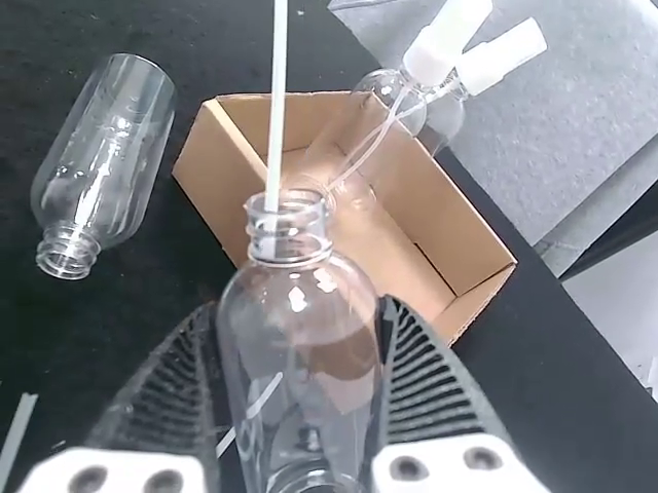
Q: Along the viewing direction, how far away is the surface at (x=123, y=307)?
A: It's about 19.3 centimetres away.
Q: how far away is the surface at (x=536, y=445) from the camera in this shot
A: Somewhere near 27.9 centimetres.
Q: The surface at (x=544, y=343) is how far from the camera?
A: 34.4 centimetres or so.
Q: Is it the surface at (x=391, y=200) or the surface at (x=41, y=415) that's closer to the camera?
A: The surface at (x=41, y=415) is closer to the camera.
